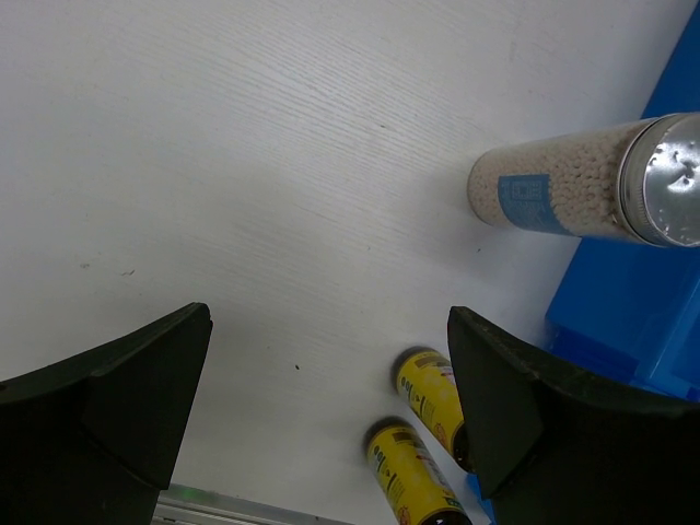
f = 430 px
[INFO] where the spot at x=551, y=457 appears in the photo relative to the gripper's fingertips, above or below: below
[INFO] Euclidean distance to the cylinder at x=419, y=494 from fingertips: 7 inches
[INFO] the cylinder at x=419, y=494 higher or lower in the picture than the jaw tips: lower
